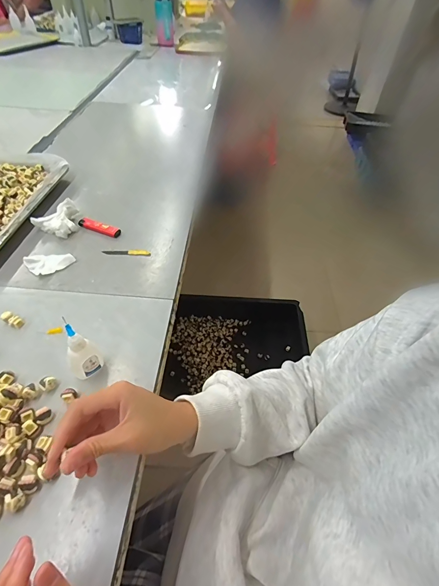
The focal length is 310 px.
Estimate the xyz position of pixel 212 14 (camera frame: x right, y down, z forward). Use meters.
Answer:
(-0.042, -1.755, 1.981)

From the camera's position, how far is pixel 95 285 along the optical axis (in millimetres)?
476

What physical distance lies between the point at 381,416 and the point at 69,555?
0.953ft

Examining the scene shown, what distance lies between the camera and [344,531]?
300mm

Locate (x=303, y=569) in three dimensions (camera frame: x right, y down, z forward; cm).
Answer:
(7.8, 25.6, 29.2)

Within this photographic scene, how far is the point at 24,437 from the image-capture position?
31.6cm

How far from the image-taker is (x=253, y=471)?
0.38 metres

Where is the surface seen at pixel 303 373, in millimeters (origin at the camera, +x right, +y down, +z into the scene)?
(109, 105, 407)

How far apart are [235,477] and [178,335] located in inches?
30.89

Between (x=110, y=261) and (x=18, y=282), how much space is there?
136 millimetres

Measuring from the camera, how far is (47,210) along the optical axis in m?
0.57

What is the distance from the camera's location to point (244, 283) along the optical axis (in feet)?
7.69

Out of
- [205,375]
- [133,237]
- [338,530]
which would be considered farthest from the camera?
[205,375]

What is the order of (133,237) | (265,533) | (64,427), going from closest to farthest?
(64,427)
(265,533)
(133,237)

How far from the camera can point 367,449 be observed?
0.29 m

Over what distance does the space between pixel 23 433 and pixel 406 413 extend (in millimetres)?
358

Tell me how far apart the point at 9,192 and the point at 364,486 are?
711 millimetres

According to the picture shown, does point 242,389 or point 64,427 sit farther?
point 242,389

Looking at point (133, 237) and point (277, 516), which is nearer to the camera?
point (277, 516)

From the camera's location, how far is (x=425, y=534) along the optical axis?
0.700ft

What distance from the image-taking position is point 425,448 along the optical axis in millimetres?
235

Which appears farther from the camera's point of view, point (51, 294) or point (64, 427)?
point (51, 294)

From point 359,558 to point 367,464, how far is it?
75 mm
